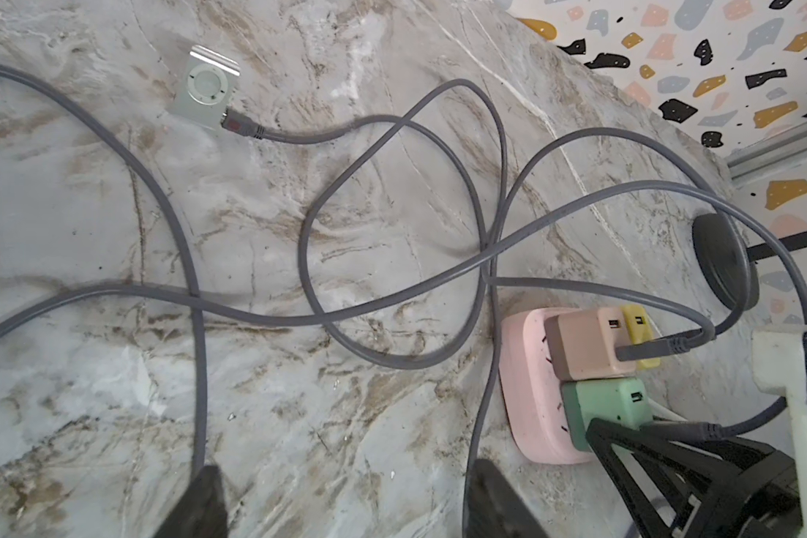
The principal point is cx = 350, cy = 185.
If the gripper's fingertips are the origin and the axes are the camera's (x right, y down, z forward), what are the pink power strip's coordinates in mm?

(122, 49, 237)

